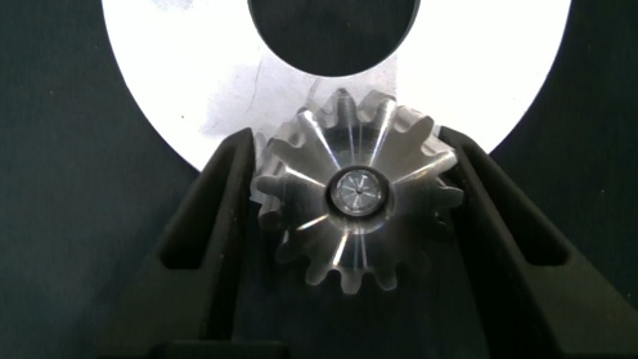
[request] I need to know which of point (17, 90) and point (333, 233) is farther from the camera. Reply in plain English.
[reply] Of point (17, 90) and point (333, 233), the more remote from the camera is point (17, 90).
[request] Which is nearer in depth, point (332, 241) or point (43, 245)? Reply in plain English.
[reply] In the depth comparison of point (332, 241) and point (43, 245), the closer one is point (332, 241).
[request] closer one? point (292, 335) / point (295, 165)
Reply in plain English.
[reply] Between point (292, 335) and point (295, 165), the one closer to the camera is point (295, 165).
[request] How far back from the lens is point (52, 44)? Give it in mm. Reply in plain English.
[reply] The range from the camera to point (52, 44) is 126 millimetres.
